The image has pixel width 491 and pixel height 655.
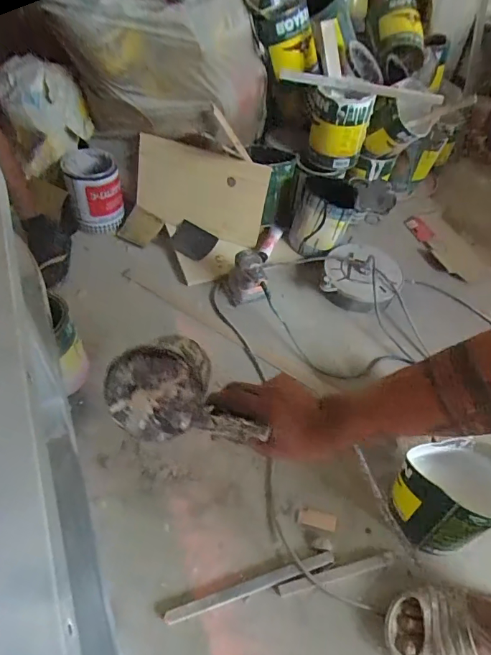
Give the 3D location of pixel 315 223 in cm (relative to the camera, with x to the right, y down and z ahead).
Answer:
(20.2, -29.9, 123.9)

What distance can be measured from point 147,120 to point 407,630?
4.314ft

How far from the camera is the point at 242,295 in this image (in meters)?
1.185

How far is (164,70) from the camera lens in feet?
3.645

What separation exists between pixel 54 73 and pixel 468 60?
1.445 m

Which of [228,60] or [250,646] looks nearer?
[250,646]

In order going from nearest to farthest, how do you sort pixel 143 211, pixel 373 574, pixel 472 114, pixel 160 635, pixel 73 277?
pixel 160 635 < pixel 373 574 < pixel 73 277 < pixel 143 211 < pixel 472 114

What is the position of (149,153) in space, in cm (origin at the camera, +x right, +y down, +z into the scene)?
(-28.3, -51.4, 126.8)

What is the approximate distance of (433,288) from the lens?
1.266 metres

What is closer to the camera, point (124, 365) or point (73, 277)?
point (124, 365)

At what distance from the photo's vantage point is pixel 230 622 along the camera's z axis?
738 millimetres

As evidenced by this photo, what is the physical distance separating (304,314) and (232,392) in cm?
72.9

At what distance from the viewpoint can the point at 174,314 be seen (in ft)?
3.850

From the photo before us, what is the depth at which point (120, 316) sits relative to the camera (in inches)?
45.59

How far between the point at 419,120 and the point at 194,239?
2.467 feet

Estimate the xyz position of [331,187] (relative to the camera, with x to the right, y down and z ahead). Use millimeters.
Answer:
(259, -419, 1287)

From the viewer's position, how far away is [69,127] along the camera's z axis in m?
1.249

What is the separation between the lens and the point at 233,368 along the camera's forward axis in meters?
1.077

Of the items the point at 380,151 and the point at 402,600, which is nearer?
the point at 402,600

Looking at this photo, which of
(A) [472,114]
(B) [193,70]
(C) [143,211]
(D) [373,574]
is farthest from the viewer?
(A) [472,114]

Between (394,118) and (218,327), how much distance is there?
0.784 metres

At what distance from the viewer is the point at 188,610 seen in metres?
0.741

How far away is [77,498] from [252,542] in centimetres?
35.5
